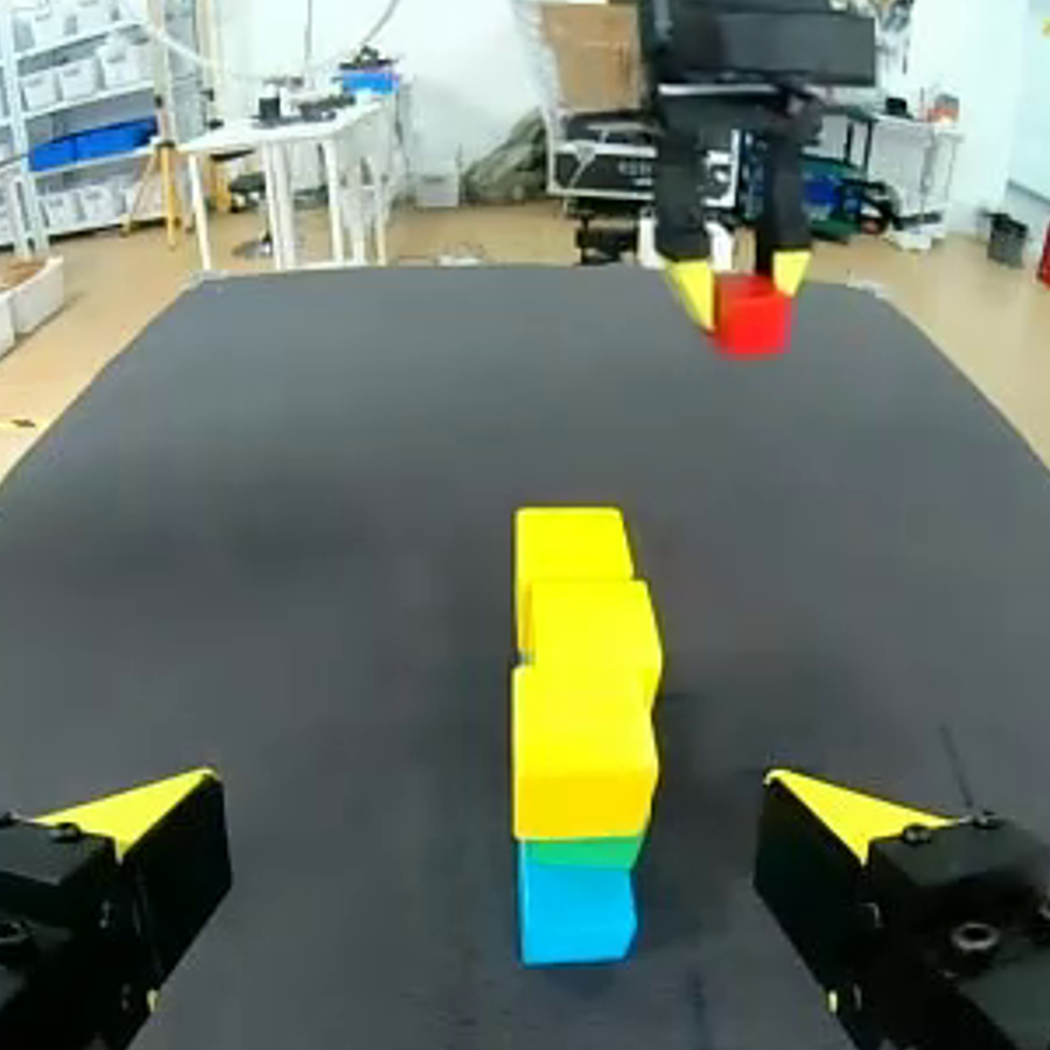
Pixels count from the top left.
**Suppose the lens is sharp at the distance of the red cube at pixel x=750, y=306. Is the yellow cube at pixel x=586, y=761 blurry from being in front of the focus or behind the focus?
1. in front of the focus
2. behind the focus**
1.

**Loading items starting from the right side of the image, is the yellow cube at pixel x=586, y=761 loaded before or after the red cube at pixel x=750, y=306?
1. after
2. before**
1.

**Cutting a strip off one side of this photo to lose the yellow cube at pixel x=586, y=761 but keep the red cube at pixel x=750, y=306, which side should I cut, right or left?
1. right
2. left**
2.

